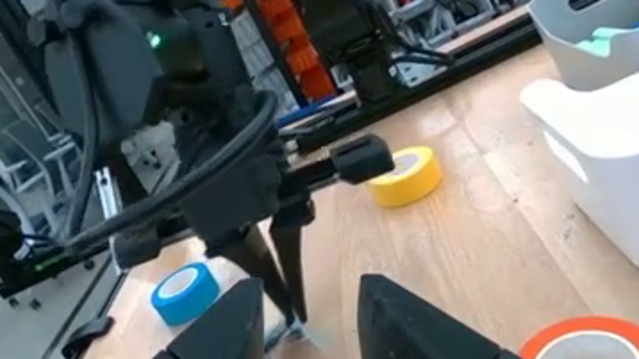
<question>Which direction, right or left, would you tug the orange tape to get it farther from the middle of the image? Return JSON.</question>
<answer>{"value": "right"}</answer>
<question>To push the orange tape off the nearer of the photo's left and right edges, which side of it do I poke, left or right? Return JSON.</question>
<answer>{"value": "left"}</answer>
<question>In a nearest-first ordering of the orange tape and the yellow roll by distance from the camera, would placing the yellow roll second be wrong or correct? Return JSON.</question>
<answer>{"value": "correct"}</answer>
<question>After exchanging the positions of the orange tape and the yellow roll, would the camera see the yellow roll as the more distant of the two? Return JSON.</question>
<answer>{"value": "no"}</answer>
